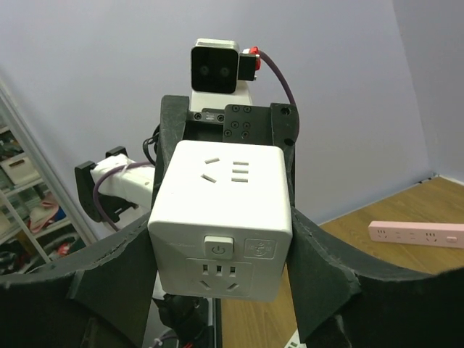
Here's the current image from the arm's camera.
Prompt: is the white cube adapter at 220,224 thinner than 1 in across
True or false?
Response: false

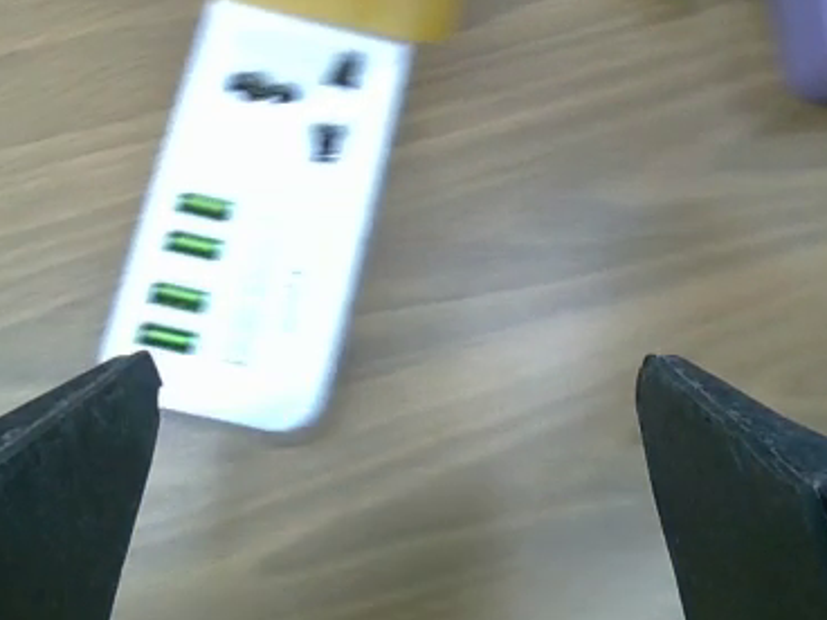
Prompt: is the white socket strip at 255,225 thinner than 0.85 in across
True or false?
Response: false

